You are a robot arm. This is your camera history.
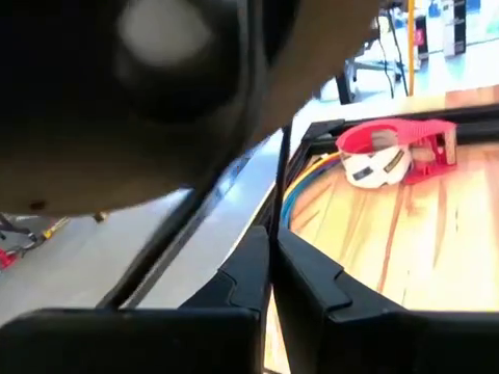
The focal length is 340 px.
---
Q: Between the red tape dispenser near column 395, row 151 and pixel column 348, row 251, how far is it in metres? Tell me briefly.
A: They're about 0.14m apart.
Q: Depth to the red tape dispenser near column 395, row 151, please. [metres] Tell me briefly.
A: 0.40m from the camera.
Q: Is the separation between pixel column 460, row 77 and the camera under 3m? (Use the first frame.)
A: Yes.
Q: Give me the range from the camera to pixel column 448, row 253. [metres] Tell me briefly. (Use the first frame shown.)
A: Pixel column 448, row 253 sits about 0.32m away.
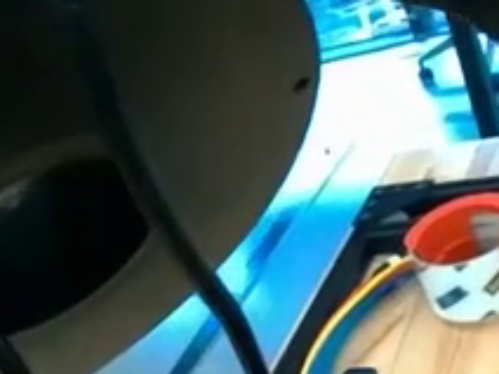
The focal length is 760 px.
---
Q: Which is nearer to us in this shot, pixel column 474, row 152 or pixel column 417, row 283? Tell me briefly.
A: Pixel column 417, row 283 is closer.
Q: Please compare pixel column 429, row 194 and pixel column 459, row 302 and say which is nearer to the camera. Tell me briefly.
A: Pixel column 459, row 302 is closest.
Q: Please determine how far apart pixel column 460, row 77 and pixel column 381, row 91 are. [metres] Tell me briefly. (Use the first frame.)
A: I get 0.51m.
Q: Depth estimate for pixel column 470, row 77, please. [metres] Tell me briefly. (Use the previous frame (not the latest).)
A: I'd estimate 2.32m.
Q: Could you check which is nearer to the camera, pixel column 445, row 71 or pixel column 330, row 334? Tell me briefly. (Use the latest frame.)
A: Pixel column 330, row 334 is closest.
